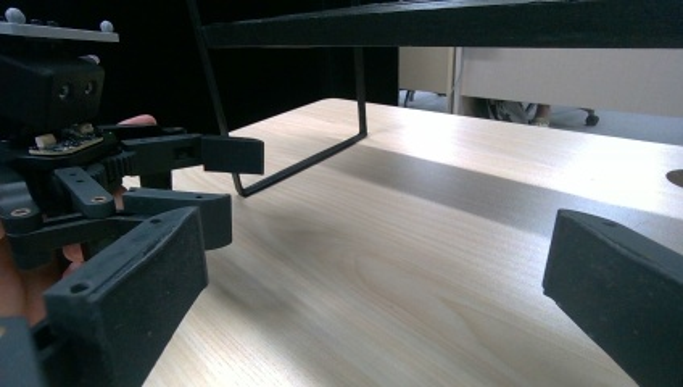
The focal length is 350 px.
Q1. At what distance from the camera does the point at (x=23, y=231) appear?
1: 0.155 metres
2: 0.073 metres
A1. 1

Q2. Is the point at (x=84, y=215) in excess of 0.07 metres from the lens?
1: Yes
2: No
A2. 1

Q3. Estimate depth: the point at (x=662, y=83).
1: 2.244 metres
2: 1.202 metres
3: 0.643 metres
4: 4.192 metres
A3. 2

Q4. Compare the depth of the point at (x=92, y=202) and the point at (x=57, y=70). Which is farther?
1: the point at (x=92, y=202)
2: the point at (x=57, y=70)
A4. 2

Q5. depth check: the point at (x=49, y=91) vs the point at (x=107, y=158), which is farther
1: the point at (x=49, y=91)
2: the point at (x=107, y=158)
A5. 2

